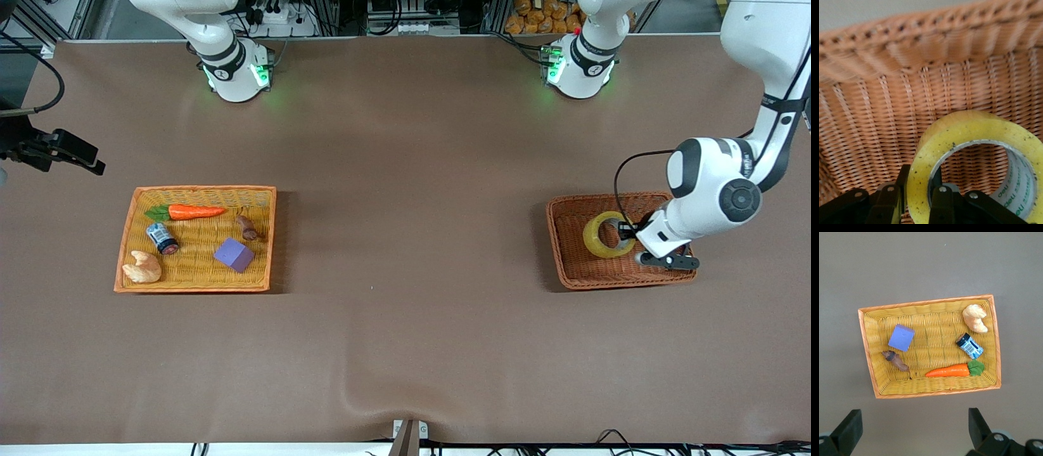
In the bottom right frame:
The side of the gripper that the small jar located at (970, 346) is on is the right.
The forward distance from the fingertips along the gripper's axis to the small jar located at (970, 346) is 386mm.
